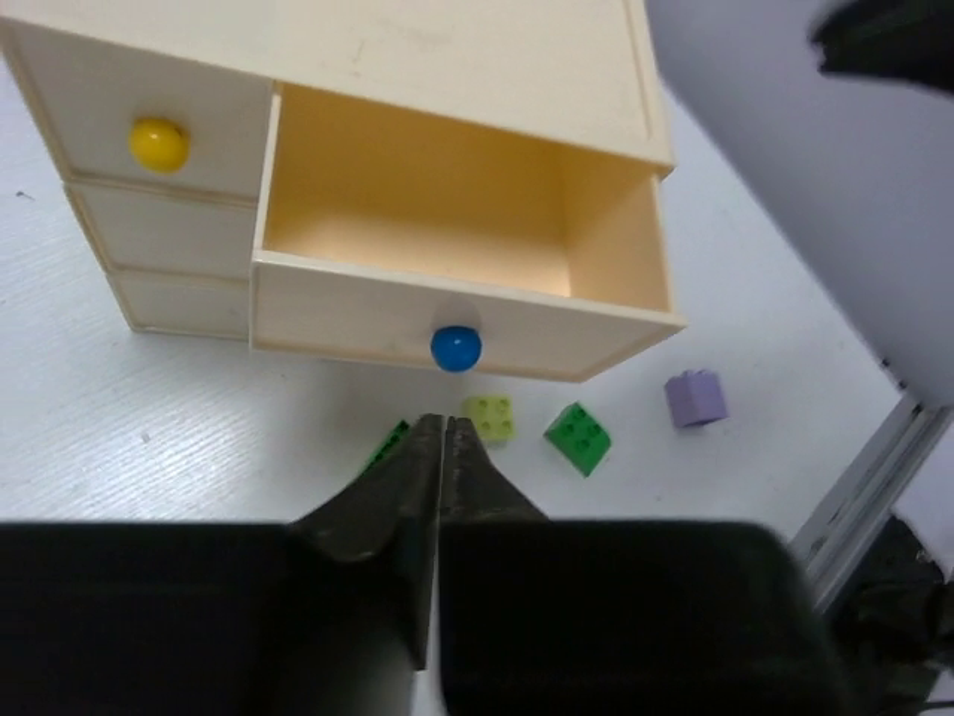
**Question:** Seen from the wrist camera, if the gripper carried a box over to the yellow knob, which way would the gripper move, left or right?
**Answer:** left

**Question:** Assuming grippers parked at each side edge of the image and the closer one picks things up, will the left gripper pick up the yellow knob?
**Answer:** yes

